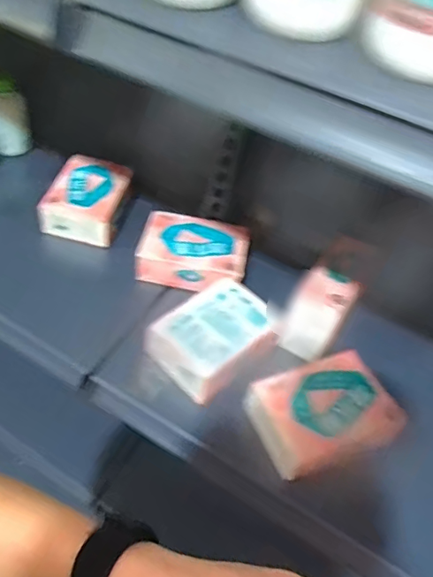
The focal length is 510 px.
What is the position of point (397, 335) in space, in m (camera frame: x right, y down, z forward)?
(0.238, 0.063, 0.705)

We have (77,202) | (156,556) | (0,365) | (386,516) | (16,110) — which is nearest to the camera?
(156,556)

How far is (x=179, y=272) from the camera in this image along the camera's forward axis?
0.654 m

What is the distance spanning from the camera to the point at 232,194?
674 millimetres

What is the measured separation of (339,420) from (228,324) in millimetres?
152

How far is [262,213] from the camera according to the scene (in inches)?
27.51

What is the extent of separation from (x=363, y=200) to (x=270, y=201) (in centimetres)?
12.2

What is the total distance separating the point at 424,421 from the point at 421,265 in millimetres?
212

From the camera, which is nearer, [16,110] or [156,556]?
[156,556]

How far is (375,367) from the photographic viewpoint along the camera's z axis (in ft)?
2.158

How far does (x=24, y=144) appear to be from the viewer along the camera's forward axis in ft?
2.576

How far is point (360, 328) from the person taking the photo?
69.2cm

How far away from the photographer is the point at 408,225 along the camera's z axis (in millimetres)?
707

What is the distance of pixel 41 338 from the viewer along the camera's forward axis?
96.2 cm

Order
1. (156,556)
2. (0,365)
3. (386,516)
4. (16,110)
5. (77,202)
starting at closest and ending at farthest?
(156,556) → (386,516) → (77,202) → (16,110) → (0,365)

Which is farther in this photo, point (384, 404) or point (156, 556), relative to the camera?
point (384, 404)

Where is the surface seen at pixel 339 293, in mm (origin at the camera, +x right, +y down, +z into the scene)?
(132, 6, 571)

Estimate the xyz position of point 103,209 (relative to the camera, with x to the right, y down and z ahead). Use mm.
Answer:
(-157, -109, 686)

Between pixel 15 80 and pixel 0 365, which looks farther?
pixel 0 365

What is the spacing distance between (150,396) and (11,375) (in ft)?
3.414

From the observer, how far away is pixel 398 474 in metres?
0.579

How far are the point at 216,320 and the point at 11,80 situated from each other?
47.5cm

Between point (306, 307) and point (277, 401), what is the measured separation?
11.3 centimetres
